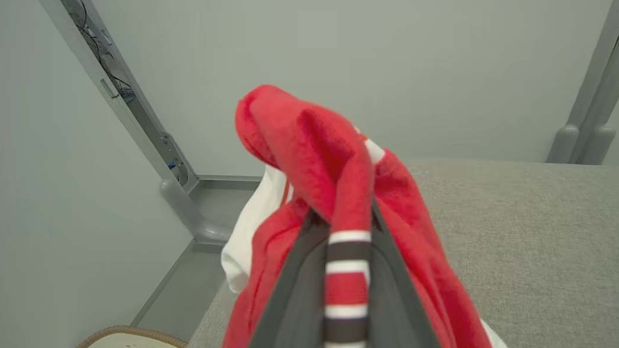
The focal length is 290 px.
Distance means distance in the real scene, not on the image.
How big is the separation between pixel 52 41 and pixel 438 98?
0.622m

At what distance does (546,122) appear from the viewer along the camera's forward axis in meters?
0.502

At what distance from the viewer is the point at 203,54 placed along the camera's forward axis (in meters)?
0.651

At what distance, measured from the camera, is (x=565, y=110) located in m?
0.476

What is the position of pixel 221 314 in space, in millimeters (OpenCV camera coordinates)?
(-77, 124, 256)

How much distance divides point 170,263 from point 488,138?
70.3 cm

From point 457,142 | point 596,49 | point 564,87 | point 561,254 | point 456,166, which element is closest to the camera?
point 561,254

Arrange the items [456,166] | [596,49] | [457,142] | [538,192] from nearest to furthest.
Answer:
1. [538,192]
2. [456,166]
3. [596,49]
4. [457,142]

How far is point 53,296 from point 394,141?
0.649m

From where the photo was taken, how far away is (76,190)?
44.3 cm

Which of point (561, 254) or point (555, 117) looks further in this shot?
point (555, 117)

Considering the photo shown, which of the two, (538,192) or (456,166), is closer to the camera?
(538,192)

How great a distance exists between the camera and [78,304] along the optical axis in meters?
0.455

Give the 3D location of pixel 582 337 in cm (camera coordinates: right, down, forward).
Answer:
(17.8, 10.7, 16.4)

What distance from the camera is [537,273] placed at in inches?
7.98

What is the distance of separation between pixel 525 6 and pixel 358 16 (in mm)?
266

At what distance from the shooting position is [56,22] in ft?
1.331

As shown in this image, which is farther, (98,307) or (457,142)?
(457,142)

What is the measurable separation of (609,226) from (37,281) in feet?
2.192

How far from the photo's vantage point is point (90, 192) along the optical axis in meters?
0.461

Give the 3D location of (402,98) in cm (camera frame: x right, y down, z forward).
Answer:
(18.9, -15.3, 56.8)

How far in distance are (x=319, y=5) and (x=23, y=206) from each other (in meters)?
0.535

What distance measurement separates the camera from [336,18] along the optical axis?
51.4cm
